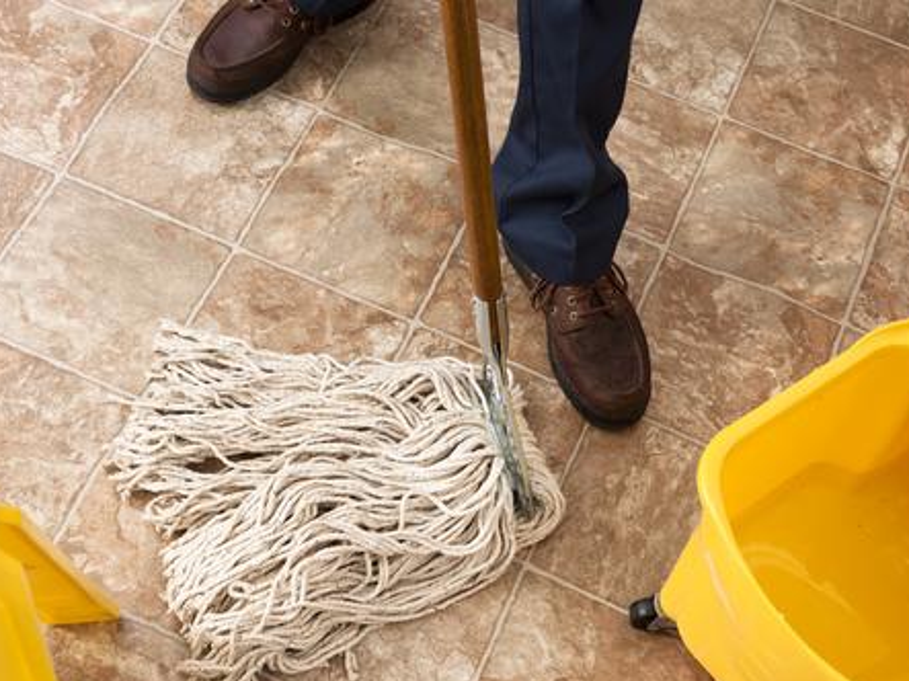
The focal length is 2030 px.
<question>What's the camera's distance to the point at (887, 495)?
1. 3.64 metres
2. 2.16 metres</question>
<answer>2</answer>
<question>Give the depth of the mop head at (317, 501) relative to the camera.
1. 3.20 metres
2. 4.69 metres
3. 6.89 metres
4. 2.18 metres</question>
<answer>4</answer>
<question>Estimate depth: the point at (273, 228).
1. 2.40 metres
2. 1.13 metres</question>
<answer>1</answer>
